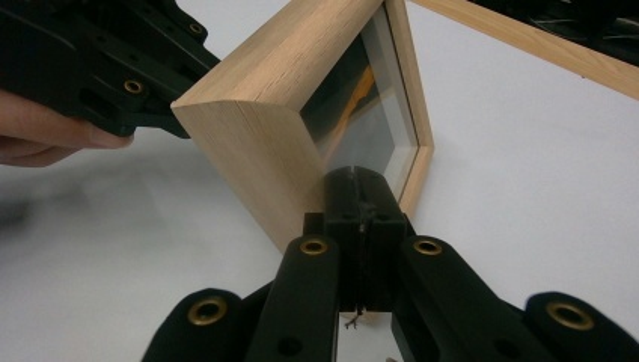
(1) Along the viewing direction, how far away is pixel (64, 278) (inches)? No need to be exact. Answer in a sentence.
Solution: From the viewpoint of this photo, pixel (64, 278) is 7 inches away.
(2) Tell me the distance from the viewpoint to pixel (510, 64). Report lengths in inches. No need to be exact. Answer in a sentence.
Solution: Along the camera's viewing axis, pixel (510, 64) is 12 inches out.
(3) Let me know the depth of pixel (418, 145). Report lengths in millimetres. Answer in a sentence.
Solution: Pixel (418, 145) has a depth from the camera of 209 millimetres.
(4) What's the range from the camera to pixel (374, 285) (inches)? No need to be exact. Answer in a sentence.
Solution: Pixel (374, 285) has a depth from the camera of 3 inches.
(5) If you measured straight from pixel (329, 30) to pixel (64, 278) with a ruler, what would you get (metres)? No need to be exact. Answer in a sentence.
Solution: In the real scene, pixel (329, 30) and pixel (64, 278) are separated by 0.19 metres, point to point.
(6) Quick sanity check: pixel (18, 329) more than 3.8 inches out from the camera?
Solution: yes
